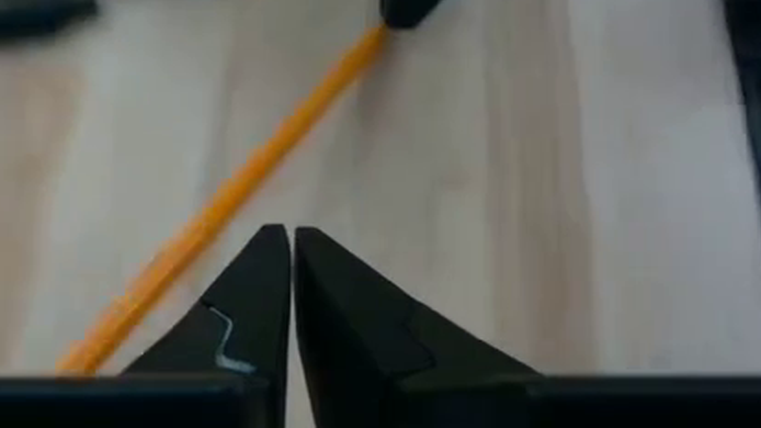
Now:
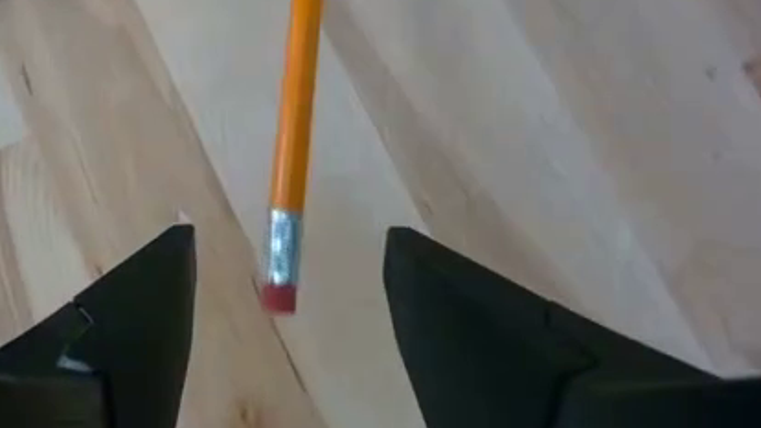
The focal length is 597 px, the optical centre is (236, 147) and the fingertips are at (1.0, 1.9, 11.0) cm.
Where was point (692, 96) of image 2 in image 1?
out of view
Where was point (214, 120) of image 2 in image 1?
[50, 282]
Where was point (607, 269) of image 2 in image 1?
out of view
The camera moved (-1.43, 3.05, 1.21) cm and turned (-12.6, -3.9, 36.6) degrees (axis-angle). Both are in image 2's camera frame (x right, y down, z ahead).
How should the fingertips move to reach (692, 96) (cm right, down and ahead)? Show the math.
In image 1: out of view, so can't triangulate
Depth by eye ≈ 15.4 cm
Right of the camera = (x − centre x) × depth / focal length = (692 − 236) × 15.4 / 597 = 11.8 cm
Down from the camera = (y − centre y) × depth / focal length = (96 − 147) × 15.4 / 597 = -1.3 cm
From the fingertips = (right, down, depth) − fingertips = (11.8, -1.3, 15.4) − (1.0, 1.9, 11.0) = (10.8, -3.2, 4.4) cm
Between the fingers? no
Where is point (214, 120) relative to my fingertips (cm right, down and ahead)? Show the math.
In image 1: (50, 282)
Lens distortion: small
With the camera's turn undone = (50, 282) rotated by (12.6, 3.9, -36.6) degrees = (169, 223)
Disparity in y = 223 − 120 = 103 px
Pixels from centre = 223 − 147 = 76 px
Depth = (focal length × move down − pixels from centre × move ahead) / disparity = (597 × 3.05 − 76 × 1.21) / 103 = (1820.85 − 91.96) / 103 = 1728.89 / 103 = 16.8 cm
Right of the camera = (x − centre x) × depth / focal length = (214 − 236) × 16.8 / 597 = -0.6 cm
Down from the camera = (y − centre y) × depth / focal length = (120 − 147) × 16.8 / 597 = -0.8 cm
From the fingertips = (right, down, depth) − fingertips = (-0.6, -0.8, 16.8) − (1.0, 1.9, 11.0) = (-1.6, -2.7, 5.8) cm
Between the fingers? no
